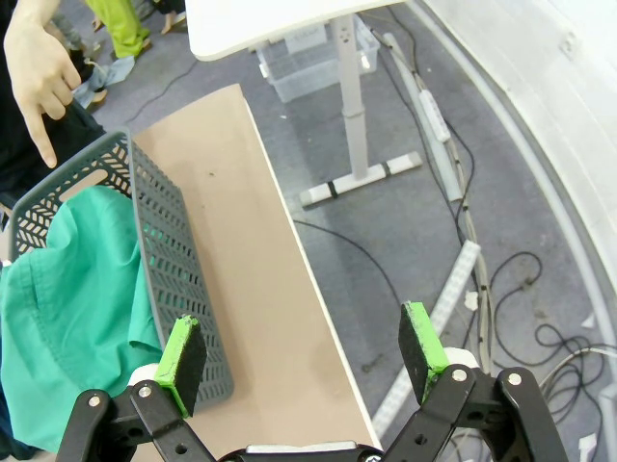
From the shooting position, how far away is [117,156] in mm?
351

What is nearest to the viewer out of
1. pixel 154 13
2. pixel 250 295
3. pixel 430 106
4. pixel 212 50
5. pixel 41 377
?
pixel 41 377

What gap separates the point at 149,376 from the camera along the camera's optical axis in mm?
103

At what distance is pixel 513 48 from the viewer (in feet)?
3.492

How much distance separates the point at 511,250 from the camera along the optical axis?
1.170 meters

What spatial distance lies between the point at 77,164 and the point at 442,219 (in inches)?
47.56

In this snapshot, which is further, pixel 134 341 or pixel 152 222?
pixel 152 222

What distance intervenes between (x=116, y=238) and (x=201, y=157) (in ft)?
0.608

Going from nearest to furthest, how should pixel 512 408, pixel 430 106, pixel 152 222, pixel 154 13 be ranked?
pixel 512 408, pixel 152 222, pixel 430 106, pixel 154 13

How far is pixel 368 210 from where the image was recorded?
1.333m

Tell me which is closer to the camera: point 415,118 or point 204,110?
point 204,110

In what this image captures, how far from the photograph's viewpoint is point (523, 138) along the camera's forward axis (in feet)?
4.137

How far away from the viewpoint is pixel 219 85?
5.548ft

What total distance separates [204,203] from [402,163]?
1.081 meters

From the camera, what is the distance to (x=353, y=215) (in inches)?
52.75

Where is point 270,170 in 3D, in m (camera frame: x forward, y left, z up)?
(0.414, 0.045, 0.082)

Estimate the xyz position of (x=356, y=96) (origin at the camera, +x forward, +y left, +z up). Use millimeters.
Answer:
(873, -128, 378)

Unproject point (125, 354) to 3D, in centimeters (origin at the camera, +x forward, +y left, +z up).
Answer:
(27.1, 16.1, -10.2)

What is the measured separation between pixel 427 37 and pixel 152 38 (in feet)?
5.867

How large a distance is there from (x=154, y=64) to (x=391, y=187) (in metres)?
1.659

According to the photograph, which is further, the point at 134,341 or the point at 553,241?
the point at 553,241

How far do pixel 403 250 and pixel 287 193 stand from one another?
1.686 feet

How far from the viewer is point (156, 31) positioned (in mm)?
2009
